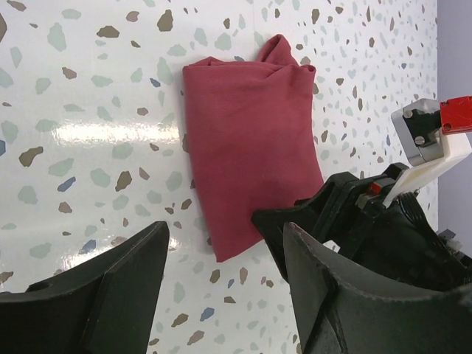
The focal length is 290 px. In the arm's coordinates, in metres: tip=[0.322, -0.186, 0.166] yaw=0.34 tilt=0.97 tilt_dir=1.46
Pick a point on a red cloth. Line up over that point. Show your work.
Red cloth: pixel (248, 108)
Going straight down, the gripper lands at: (143, 204)
Offset right in the picture ≈ 0.106 m
Offset up in the picture ≈ 0.102 m
Picture right, in the arm's axes = (cos(yaw), sin(yaw)) = (cos(0.34), sin(0.34)) = (0.943, 0.333)
Picture up, in the arm's axes = (-sin(yaw), cos(yaw)) = (-0.333, 0.943)
Move = offset right * picture right + offset up * picture up = 0.106 * (0.943, 0.333) + 0.102 * (-0.333, 0.943) = (0.066, 0.131) m
Target = tip + move = (0.322, -0.186) + (0.066, 0.131) = (0.388, -0.055) m
Distance to move = sqrt(0.066^2 + 0.131^2) = 0.147 m
Lined up before moving (within 0.02 m)? 0.147 >= 0.02, so no
